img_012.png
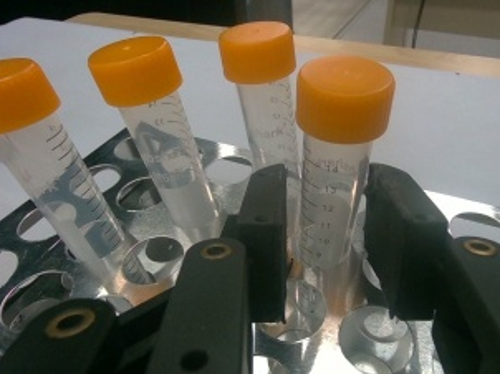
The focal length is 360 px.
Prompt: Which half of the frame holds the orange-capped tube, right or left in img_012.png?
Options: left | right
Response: right

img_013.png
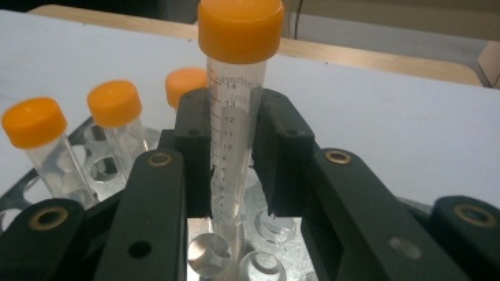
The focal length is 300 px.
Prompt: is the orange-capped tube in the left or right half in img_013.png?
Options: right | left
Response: left

